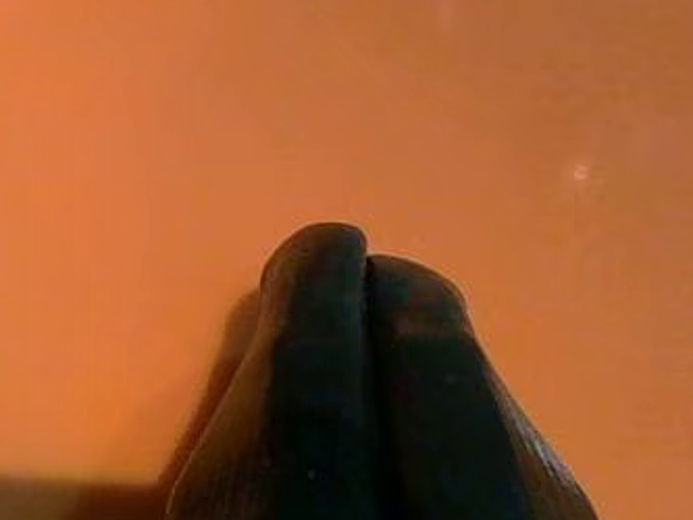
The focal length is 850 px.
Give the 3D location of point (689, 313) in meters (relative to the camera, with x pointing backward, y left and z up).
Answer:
(-0.123, -0.049, -0.008)

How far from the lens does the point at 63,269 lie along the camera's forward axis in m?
0.113

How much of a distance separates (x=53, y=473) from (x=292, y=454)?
0.041m

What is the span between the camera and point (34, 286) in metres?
0.110

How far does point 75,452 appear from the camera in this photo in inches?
3.64

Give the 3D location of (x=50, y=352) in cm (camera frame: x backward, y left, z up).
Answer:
(-10.3, 3.7, -1.2)

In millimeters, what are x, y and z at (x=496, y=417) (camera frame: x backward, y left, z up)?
(-68, -12, -12)

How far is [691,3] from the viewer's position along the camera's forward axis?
0.660ft

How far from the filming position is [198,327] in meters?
0.109

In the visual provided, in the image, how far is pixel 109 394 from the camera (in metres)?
0.099

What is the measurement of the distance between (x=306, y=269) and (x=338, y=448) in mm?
26

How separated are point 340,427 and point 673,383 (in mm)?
64

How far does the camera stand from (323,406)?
0.218 ft

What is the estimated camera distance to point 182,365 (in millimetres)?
104

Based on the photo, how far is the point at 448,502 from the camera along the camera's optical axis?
0.061m
